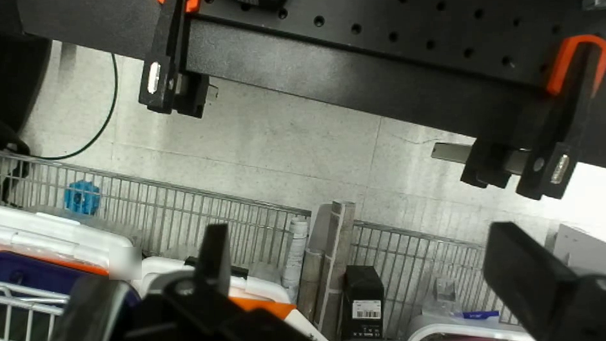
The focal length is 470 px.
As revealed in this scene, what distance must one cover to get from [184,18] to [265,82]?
0.229 feet

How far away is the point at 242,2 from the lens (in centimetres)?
32.1

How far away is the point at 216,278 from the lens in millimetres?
124

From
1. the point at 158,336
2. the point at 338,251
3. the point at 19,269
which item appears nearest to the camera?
the point at 158,336

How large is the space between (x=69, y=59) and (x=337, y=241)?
28.32 inches

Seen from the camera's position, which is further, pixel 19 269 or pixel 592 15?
pixel 19 269

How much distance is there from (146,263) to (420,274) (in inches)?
22.93

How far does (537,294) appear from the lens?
0.440 ft

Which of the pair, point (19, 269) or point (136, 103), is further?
point (136, 103)

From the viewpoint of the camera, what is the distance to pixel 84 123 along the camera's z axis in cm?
107.5

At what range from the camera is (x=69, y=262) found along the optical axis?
79.2cm

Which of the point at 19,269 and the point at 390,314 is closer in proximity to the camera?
the point at 19,269

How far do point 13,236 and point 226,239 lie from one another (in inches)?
32.07

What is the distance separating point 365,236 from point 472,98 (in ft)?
2.317

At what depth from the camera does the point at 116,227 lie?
105.8cm

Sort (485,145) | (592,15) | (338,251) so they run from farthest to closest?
(338,251), (485,145), (592,15)

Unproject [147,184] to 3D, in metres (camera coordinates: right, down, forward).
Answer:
(-0.343, 0.030, 1.021)

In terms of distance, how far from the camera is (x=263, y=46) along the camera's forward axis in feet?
1.092

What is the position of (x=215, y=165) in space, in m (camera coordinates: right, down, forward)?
(-0.205, -0.012, 1.095)

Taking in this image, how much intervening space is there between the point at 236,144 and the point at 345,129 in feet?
0.829

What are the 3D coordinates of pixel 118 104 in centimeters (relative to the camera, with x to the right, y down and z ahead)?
(-42.3, -15.2, 106.7)

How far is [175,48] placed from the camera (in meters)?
0.314

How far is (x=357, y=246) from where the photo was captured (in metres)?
1.022
